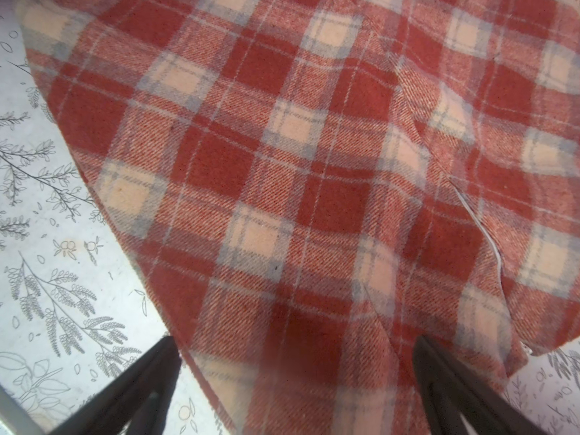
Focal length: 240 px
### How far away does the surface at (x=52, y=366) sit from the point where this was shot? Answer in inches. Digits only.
6.2

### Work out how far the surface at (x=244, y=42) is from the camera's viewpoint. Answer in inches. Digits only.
7.8

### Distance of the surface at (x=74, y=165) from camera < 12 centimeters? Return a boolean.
False

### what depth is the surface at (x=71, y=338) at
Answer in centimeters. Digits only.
16.1

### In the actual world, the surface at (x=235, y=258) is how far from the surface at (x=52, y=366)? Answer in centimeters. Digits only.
12.7

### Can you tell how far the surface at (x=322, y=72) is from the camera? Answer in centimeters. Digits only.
19.7

